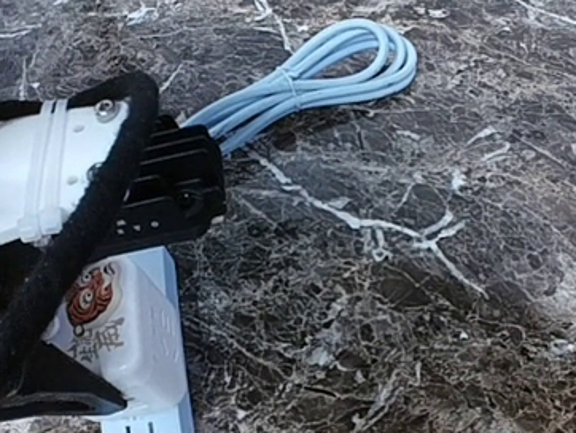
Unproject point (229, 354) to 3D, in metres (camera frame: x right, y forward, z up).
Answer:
(-0.033, 0.293, -0.075)

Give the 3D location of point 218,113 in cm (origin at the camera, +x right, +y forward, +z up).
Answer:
(-4.5, 34.8, 6.6)

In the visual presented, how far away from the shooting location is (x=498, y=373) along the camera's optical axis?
0.26m

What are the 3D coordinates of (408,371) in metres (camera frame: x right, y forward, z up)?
(0.062, 0.272, -0.081)

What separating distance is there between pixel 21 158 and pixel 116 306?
3.58 inches

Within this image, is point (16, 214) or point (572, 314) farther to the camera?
point (572, 314)

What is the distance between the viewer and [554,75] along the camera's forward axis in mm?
358

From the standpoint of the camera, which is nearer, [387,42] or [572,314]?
[572,314]

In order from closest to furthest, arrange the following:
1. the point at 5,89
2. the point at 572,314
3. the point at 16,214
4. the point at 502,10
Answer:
the point at 16,214, the point at 572,314, the point at 502,10, the point at 5,89

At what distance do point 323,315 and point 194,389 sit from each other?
0.08m

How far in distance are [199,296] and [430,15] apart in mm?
282

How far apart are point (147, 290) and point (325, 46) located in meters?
0.20

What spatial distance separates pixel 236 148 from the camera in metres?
0.36

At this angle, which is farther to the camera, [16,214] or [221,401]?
[221,401]

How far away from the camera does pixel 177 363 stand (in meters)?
0.25

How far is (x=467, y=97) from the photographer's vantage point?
0.36 meters

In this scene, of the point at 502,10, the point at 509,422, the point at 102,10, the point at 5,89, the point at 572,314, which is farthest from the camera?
the point at 102,10

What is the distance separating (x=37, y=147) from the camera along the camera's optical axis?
5.76 inches

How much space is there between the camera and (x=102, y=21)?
18.57 inches

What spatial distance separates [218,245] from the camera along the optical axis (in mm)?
328

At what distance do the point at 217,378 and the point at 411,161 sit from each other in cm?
17.7

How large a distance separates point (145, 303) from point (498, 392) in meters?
0.18

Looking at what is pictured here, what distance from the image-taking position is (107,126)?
0.15m
